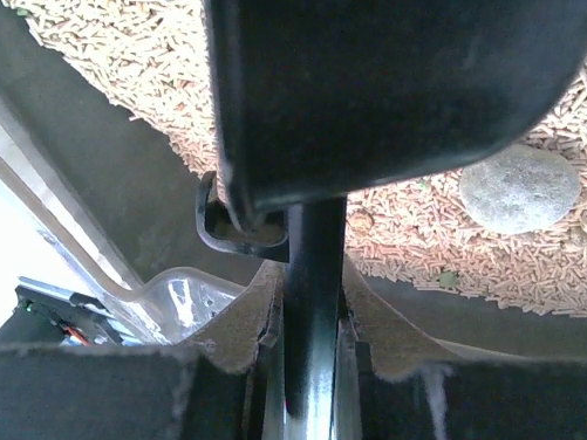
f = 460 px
> Find the distance between the point at (x=50, y=115) and the point at (x=114, y=327). Measure in centimeters. Answer in JSON.
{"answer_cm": 39.5}
> Give me the depth of the point at (x=286, y=247). Measure in centimeters. Answer in JSON.
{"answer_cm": 9.3}
> Estimate the true distance between the point at (x=100, y=276) and the point at (x=286, y=247). Measure in centimeters. Answer in JSON.
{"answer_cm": 11.4}
> Taking depth into account, what's the distance between the point at (x=84, y=327) and the point at (x=47, y=118), in centimeters? Answer in JSON.
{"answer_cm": 43.5}
> Check whether the distance from the camera to the point at (x=47, y=118) exceeds 40 centimeters. Answer in JSON.
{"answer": false}
> For this image, is the camera closer to the point at (x=65, y=104) or not, when compared with the point at (x=84, y=327)? Answer in JSON.
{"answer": true}
> how far away is the point at (x=100, y=276) from the camera in this shot
Measure in centimeters. Answer in JSON.
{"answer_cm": 17.9}
> Quick one: depth of the point at (x=50, y=115), in centimeters? Answer in JSON.
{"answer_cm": 16.6}
